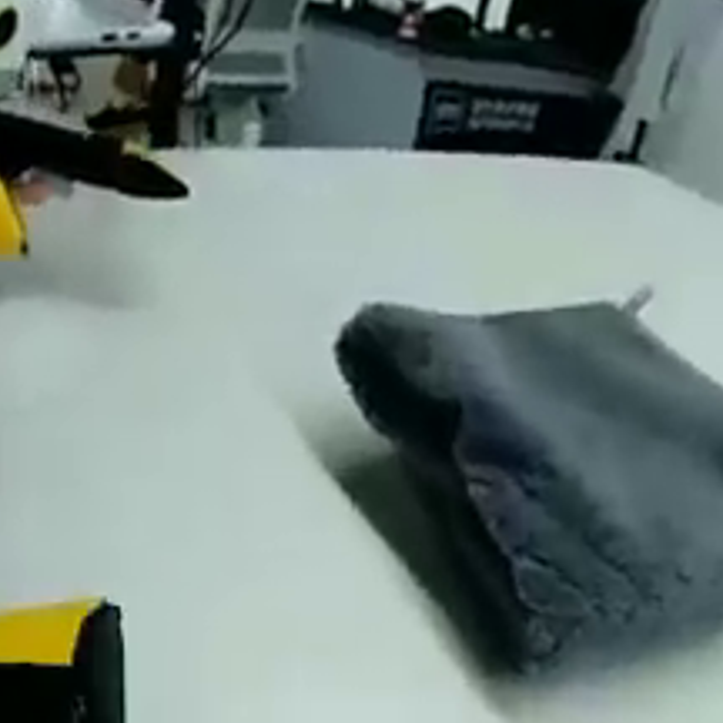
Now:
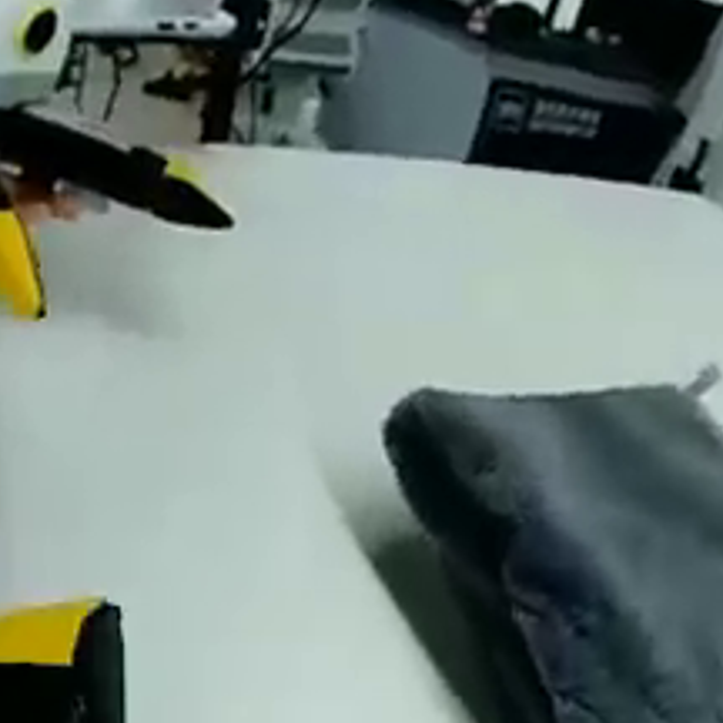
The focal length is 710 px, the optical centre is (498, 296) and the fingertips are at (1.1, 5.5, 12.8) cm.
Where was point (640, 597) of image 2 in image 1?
[588, 470]
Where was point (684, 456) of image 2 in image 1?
[624, 360]
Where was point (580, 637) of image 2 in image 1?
[529, 498]
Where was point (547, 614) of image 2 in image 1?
[497, 482]
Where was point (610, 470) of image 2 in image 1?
[555, 373]
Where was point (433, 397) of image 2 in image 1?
[380, 311]
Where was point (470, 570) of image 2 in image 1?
[427, 464]
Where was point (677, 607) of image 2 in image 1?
[628, 483]
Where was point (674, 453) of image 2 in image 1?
[615, 358]
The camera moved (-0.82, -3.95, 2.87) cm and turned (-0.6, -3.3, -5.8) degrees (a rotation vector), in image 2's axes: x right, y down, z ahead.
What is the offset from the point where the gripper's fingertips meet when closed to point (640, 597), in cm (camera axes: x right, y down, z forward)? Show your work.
Match in image 1: (588, 470)
Lens distortion: too large to triangulate
Depth ≈ 22.2 cm
Right of the camera ≈ 4.8 cm
Down from the camera ≈ 10.2 cm
Offset = (right, down, depth) - fingertips = (4.8, 10.2, 22.2) - (1.1, 5.5, 12.8) = (3.7, 4.7, 9.4) cm
If I closed now, would that point be between the fingertips? no
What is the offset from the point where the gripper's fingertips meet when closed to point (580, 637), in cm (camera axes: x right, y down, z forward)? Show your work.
Match in image 1: (529, 498)
Lens distortion: too large to triangulate
Depth ≈ 20.3 cm
Right of the camera ≈ 2.6 cm
Down from the camera ≈ 10.7 cm
Offset = (right, down, depth) - fingertips = (2.6, 10.7, 20.3) - (1.1, 5.5, 12.8) = (1.5, 5.2, 7.5) cm
If I closed now, would that point be between the fingertips? no
